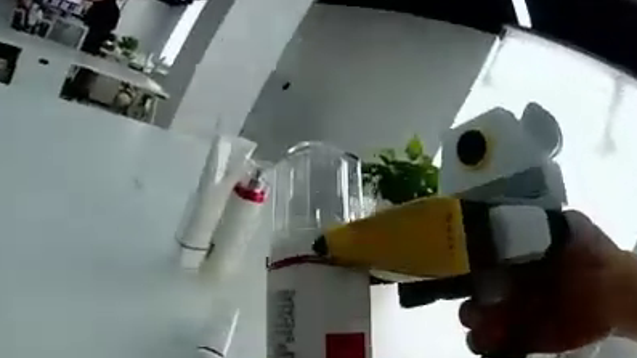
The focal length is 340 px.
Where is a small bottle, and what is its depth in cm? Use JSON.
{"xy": [318, 301], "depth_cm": 9.4}
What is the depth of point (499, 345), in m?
0.171
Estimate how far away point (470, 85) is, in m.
2.483
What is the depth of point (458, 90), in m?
2.543
